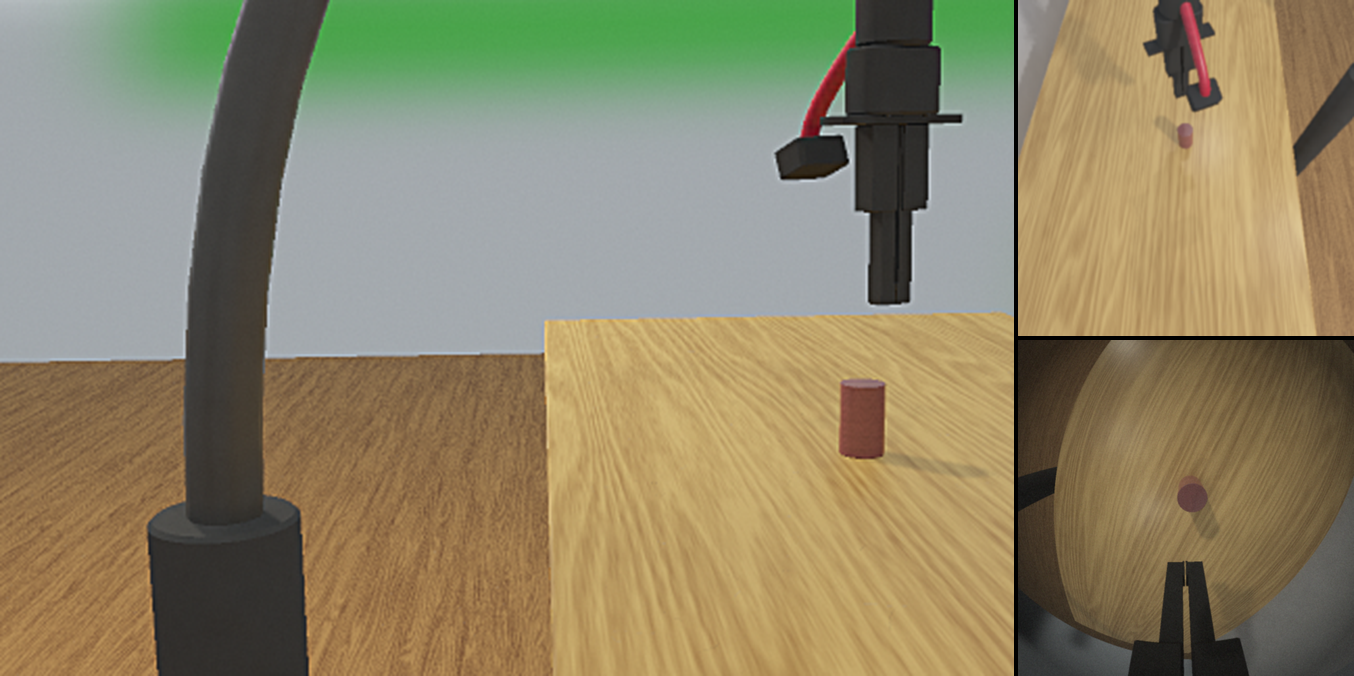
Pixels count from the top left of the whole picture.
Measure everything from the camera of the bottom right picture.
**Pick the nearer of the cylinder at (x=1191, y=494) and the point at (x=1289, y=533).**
the cylinder at (x=1191, y=494)

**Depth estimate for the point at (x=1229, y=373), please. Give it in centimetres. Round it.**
15 centimetres

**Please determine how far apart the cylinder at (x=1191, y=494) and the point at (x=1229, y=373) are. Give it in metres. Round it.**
0.19 metres

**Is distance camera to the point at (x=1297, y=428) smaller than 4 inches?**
nope

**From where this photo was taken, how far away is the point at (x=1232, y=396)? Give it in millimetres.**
160 millimetres

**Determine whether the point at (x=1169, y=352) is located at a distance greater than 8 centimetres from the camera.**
yep

